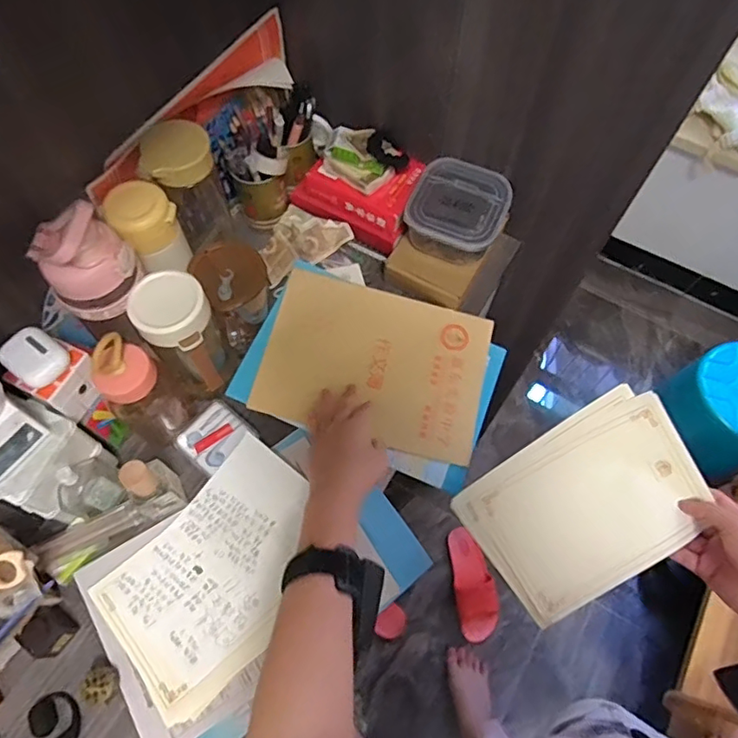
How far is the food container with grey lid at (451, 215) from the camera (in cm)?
67.6
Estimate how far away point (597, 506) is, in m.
0.529
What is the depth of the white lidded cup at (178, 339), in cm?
56.0
